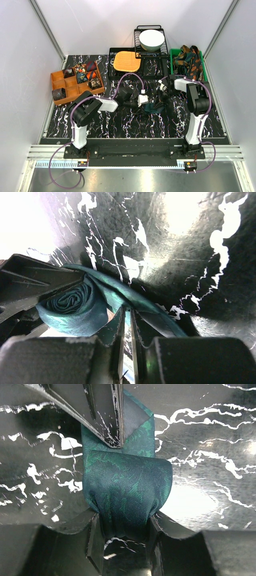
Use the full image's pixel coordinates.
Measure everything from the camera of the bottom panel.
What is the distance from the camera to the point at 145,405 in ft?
0.585

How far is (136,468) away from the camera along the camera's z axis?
103 mm

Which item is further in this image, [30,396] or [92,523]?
[30,396]

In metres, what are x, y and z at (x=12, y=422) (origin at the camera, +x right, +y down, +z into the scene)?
(-0.131, -0.067, 0.175)

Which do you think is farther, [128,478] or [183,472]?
[183,472]

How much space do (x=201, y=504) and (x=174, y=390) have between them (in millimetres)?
134

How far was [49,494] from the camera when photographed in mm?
158

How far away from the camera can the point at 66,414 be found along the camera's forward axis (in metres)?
0.176

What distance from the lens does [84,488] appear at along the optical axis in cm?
10.2

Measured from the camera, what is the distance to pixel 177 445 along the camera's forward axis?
169 millimetres

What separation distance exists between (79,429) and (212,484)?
0.507 ft

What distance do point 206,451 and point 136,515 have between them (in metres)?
0.118

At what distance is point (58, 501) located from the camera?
6.19 inches

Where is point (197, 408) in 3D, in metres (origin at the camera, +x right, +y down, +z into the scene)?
(0.080, -0.084, 0.178)

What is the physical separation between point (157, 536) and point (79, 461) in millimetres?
121

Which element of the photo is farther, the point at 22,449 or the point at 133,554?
the point at 22,449

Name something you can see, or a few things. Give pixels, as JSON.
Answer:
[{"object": "tie", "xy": [126, 484]}]

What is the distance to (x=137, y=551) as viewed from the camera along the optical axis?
0.148m
